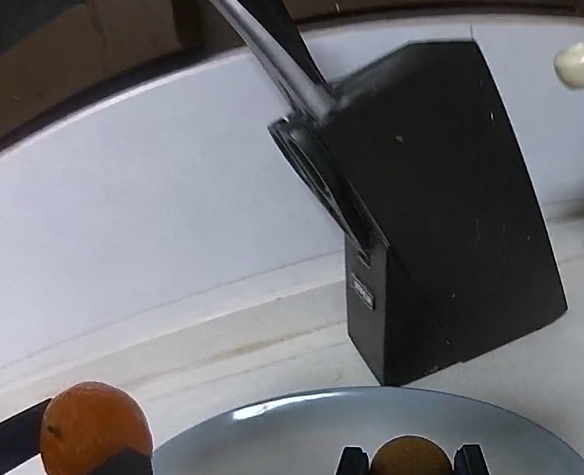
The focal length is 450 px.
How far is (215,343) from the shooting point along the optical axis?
0.397 m

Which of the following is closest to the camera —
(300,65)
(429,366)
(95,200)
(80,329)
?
(300,65)

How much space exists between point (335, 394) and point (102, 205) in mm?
242

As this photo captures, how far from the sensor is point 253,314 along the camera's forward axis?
0.392 m

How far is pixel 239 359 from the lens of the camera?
0.396 meters

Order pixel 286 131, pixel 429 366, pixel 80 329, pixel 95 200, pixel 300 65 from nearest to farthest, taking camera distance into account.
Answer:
pixel 300 65 → pixel 286 131 → pixel 429 366 → pixel 95 200 → pixel 80 329

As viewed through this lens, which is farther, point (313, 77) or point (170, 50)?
point (170, 50)

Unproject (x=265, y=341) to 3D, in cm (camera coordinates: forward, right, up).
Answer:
(40.0, -2.6, -9.3)

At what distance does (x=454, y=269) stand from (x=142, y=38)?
0.979ft

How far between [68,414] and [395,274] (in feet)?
0.655

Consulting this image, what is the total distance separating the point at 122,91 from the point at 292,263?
211 millimetres

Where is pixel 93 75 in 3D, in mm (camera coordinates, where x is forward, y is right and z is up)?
(335, -172, 141)

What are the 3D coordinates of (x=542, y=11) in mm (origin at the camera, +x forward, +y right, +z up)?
(375, 234, 255)

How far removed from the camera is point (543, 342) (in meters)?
0.307

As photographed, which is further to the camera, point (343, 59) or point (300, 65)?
point (343, 59)

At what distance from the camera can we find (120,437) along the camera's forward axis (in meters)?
0.138

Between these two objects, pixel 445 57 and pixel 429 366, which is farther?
pixel 429 366

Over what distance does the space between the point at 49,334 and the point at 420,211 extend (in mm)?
359

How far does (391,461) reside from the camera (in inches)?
4.23

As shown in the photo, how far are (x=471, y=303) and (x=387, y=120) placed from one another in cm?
14.4

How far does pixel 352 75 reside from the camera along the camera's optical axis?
28.6cm

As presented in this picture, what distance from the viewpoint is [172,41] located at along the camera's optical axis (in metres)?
0.325

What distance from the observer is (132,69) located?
33.7cm
